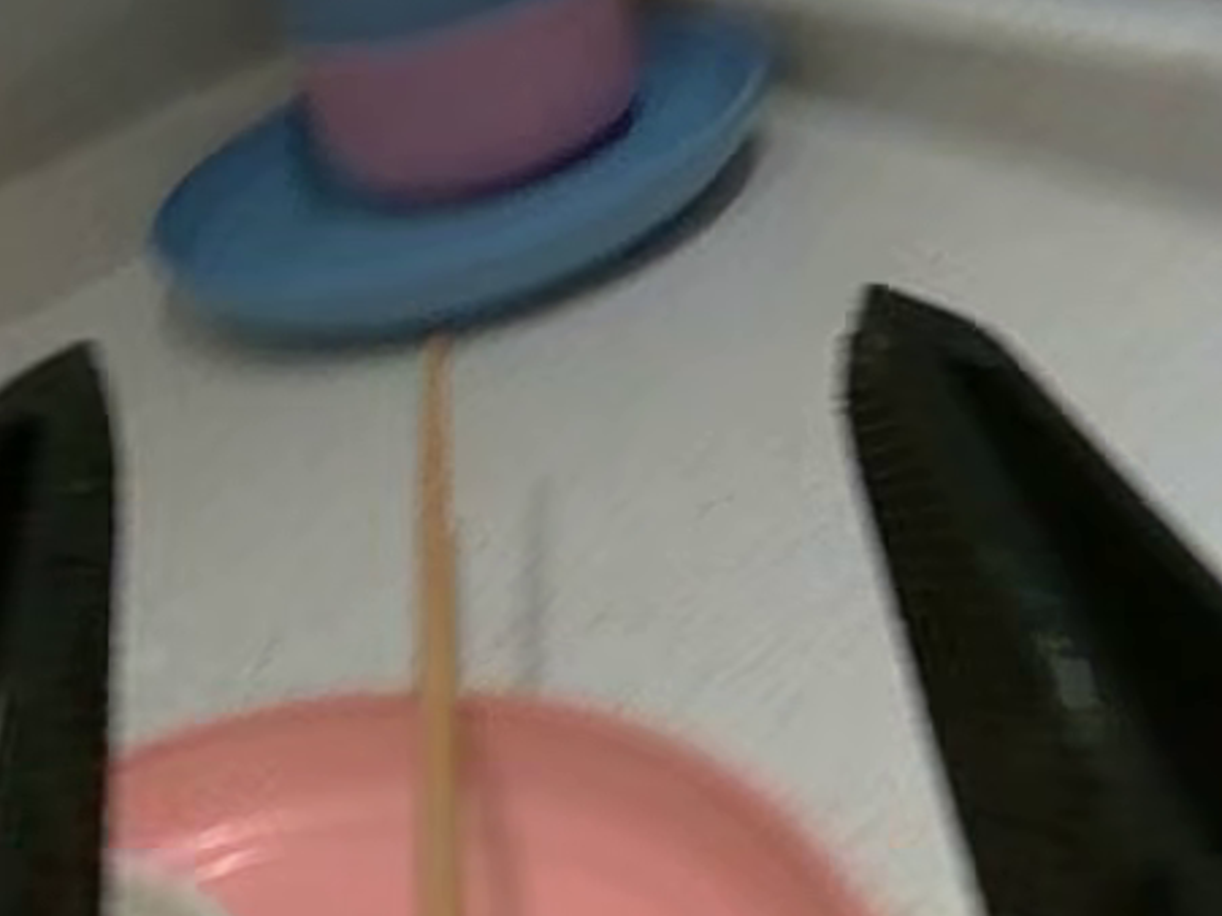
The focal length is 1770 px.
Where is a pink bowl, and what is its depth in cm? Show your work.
Position in the image: (459, 107)
Endpoints: (317, 139), (634, 56)
Apparent span = √((634 − 317)² + (139 − 56)²) = 328 px
True span ≈ 9.3 cm
Distance from the camera = focal length × true span / apparent span = 1770 × 9.3 / 328 = 50.2 cm
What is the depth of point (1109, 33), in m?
0.410
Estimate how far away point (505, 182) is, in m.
0.494
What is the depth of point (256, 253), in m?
0.537
